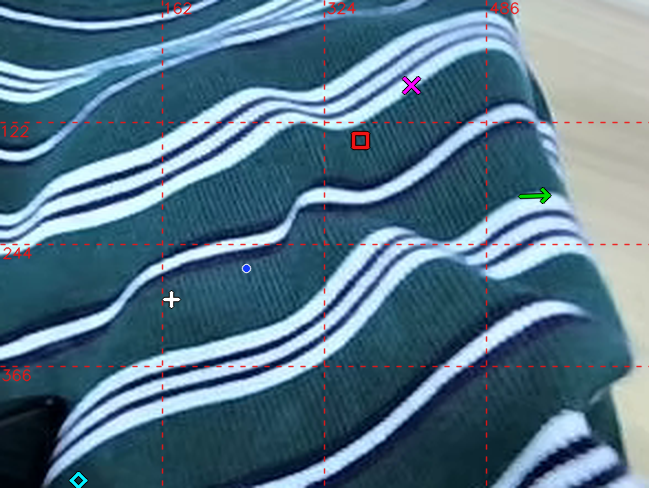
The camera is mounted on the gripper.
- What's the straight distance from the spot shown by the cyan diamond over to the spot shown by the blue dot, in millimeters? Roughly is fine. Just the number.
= 40
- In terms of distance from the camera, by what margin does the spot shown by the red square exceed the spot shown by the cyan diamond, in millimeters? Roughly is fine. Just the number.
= 37
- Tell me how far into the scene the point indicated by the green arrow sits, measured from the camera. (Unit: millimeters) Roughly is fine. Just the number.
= 113
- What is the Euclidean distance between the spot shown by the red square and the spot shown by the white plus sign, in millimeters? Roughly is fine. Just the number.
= 44
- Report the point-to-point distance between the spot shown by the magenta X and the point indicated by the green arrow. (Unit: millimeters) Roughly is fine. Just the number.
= 34
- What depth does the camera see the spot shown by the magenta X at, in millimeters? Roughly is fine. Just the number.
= 128
